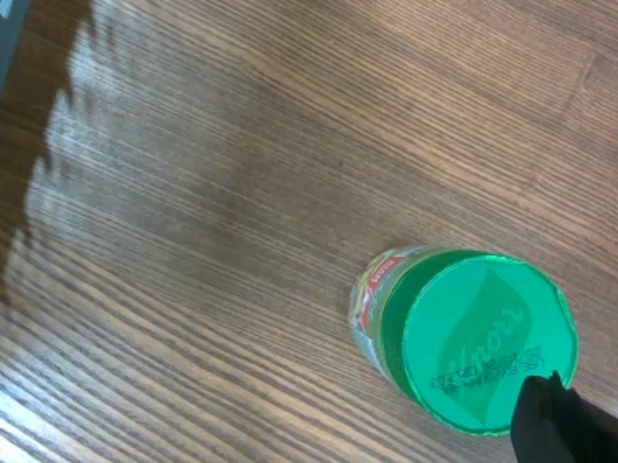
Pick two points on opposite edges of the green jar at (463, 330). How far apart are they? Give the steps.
Physical size ≈ 6.2 cm
Edge pixels: (411, 396), (519, 260)
Size in pixels = √((519 - 411)² + (396 - 260)²) = 174 px
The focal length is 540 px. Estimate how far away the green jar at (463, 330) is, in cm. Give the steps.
Depth = focal length × physical size / size in pixels = 540 × 6.2 / 174 = 19.2 cm
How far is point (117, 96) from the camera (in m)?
0.274
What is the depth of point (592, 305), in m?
0.279
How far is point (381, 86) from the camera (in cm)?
27.8
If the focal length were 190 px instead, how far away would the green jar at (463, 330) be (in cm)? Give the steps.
Depth = focal length × physical size / size in pixels = 190 × 6.2 / 174 = 6.8 cm
